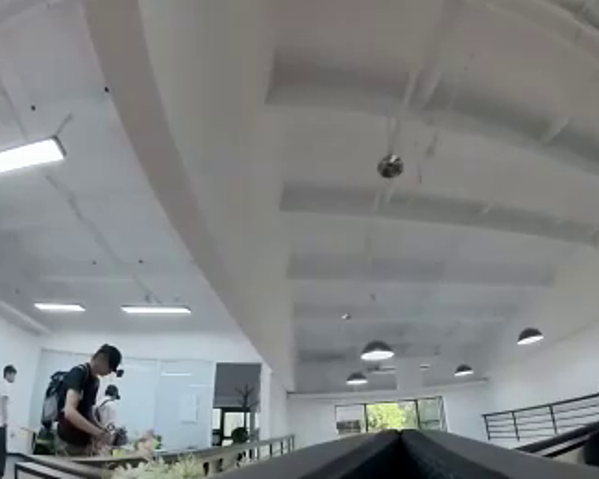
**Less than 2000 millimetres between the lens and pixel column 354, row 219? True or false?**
false

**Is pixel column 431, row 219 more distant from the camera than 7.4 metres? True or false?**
false

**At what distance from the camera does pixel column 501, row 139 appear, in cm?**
about 220.7 centimetres

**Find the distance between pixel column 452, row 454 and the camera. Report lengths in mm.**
about 60 millimetres

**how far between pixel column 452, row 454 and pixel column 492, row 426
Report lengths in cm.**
about 671.3 centimetres

